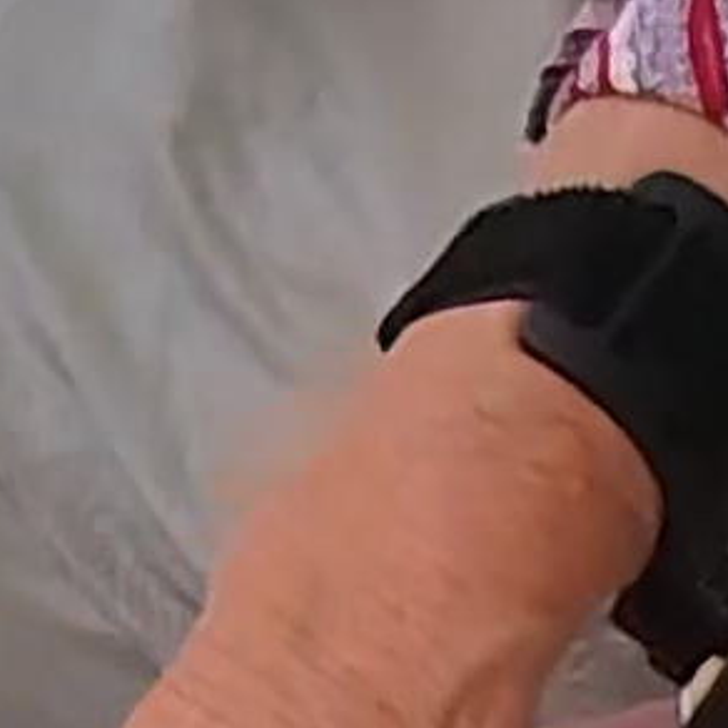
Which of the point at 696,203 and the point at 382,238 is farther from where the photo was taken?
the point at 382,238

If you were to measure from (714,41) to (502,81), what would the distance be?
390mm

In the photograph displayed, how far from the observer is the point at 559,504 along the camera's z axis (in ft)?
0.72

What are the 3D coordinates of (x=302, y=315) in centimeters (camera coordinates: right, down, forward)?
(-2.1, -1.7, 59.3)

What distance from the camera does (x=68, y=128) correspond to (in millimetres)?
654

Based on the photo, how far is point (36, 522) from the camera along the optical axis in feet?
1.89

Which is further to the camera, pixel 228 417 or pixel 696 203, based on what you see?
pixel 228 417

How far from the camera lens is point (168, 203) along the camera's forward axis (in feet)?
2.07

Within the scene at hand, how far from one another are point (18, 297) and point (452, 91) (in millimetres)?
182

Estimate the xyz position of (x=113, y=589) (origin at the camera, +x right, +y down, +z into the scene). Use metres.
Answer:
(-0.083, 0.075, 0.566)

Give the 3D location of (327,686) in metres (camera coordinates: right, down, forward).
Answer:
(-0.005, 0.039, 0.211)

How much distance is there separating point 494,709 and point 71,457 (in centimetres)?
38.6

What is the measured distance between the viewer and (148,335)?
604mm

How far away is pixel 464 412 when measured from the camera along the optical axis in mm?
226

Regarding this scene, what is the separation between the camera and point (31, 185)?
63.8cm

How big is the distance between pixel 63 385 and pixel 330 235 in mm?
109

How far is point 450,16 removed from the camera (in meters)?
0.67

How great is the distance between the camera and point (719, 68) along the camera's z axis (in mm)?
247

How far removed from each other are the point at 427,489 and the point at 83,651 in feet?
1.24

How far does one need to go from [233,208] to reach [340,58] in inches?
3.72
